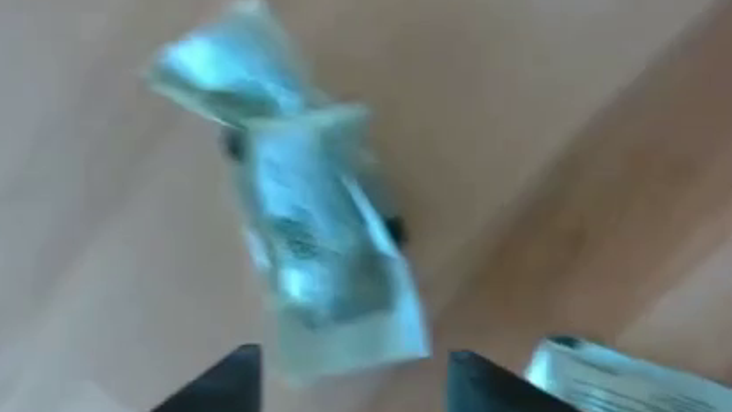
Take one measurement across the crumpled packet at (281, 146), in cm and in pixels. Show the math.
Actual size ~ 8.7 cm
Opposite edges: (221, 15), (381, 365)
Apparent size = sqrt((381 - 221)**2 + (365 - 15)**2) = 385 px
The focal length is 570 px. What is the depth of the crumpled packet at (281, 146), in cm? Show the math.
Depth = focal length * actual size / apparent size = 570 * 8.7 / 385 = 12.9 cm
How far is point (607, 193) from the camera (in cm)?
12.8
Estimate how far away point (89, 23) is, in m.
0.12
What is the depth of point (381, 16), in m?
0.12
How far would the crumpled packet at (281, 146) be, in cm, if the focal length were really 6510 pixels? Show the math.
Depth = focal length * actual size / apparent size = 6510 * 8.7 / 385 = 147.1 cm
